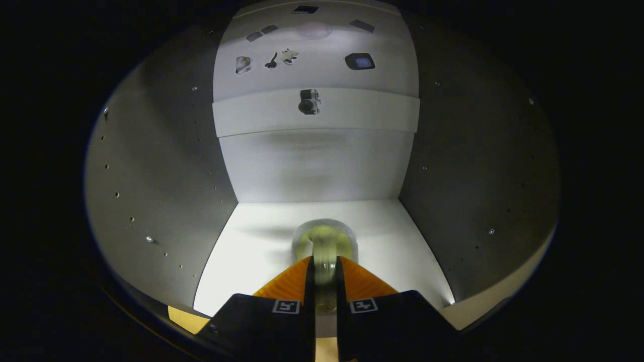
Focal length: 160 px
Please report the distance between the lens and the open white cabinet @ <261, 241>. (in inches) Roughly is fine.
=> 9 inches
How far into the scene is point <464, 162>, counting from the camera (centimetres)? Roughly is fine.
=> 14 centimetres
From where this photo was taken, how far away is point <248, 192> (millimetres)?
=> 306 millimetres
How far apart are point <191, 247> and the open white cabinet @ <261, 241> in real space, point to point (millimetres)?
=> 113 millimetres
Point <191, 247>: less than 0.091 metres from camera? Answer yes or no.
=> no
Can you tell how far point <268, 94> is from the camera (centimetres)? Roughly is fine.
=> 20 centimetres
